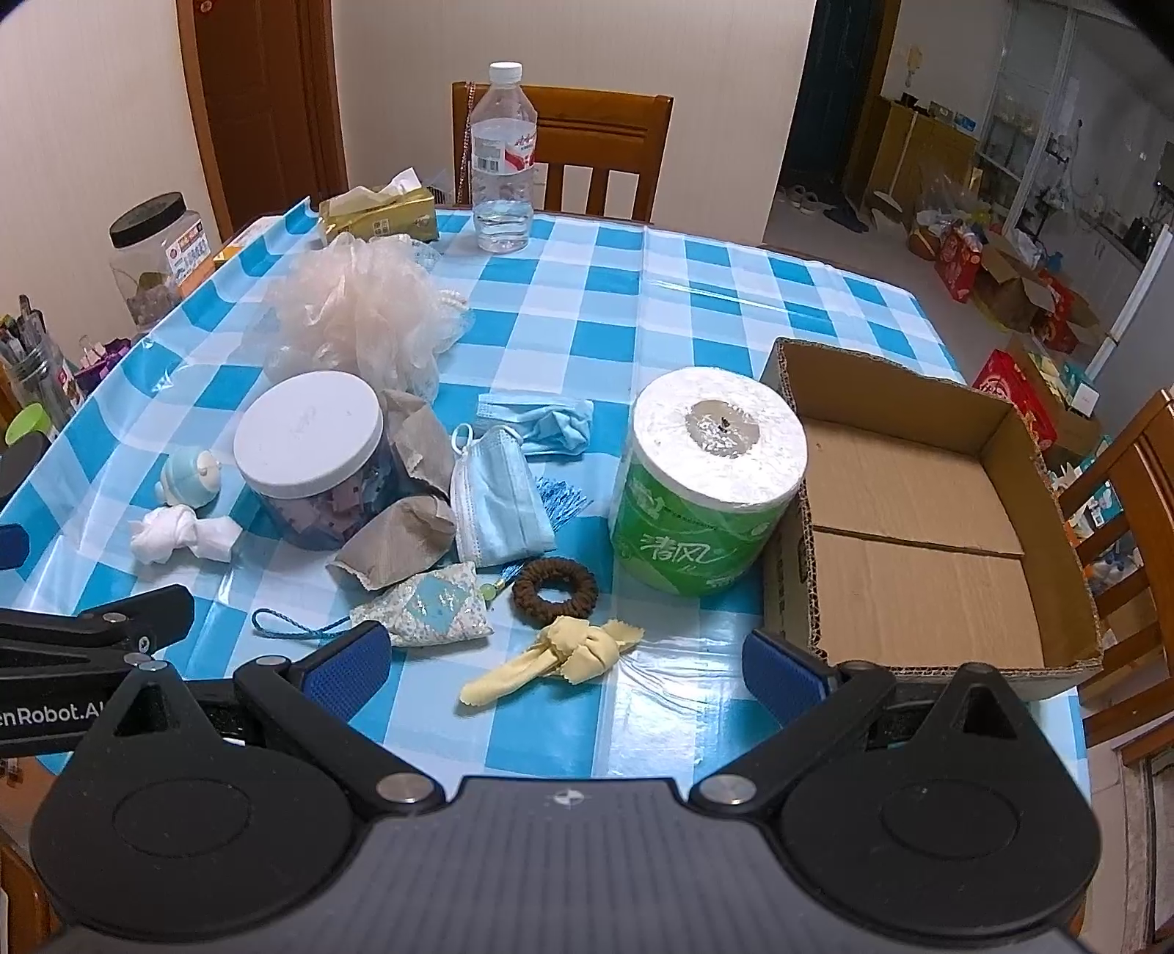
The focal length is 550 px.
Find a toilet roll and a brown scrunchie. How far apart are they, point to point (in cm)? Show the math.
Toilet roll: at (715, 455), depth ≈ 26.3 cm
Brown scrunchie: at (544, 571), depth ≈ 31.4 cm
Offset in the image plane ≈ 10.7 cm
Depth offset = 31.4 − 26.3 = 5.1 cm
Distance = √(offset in the image plane² + depth offset²) = √(10.7² + 5.1²) = 11.9 cm
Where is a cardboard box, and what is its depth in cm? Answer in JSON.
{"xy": [919, 551], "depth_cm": 33.7}
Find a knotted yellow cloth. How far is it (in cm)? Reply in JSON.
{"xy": [580, 650], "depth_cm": 27.3}
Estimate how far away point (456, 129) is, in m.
0.801
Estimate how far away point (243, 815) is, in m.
0.048
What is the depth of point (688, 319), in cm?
50.5
